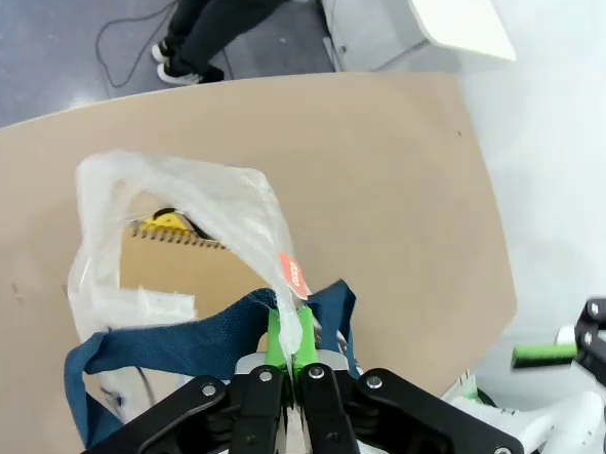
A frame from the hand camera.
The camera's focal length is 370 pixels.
Along the camera's viewing axis, point (248, 163) is 45.8 cm out.
Along the camera's viewing axis, point (349, 138) is 55.3 cm out.
From the viewpoint of this photo, point (542, 55) is 98.8 cm away.
The estimated depth of point (69, 335) from the camera is 32.1 cm.
